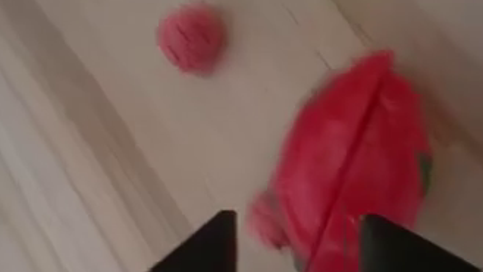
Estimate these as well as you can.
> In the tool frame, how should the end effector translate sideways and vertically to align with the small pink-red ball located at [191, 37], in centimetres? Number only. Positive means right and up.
(-3.5, 3.5)
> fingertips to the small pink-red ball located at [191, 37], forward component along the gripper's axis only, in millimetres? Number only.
92
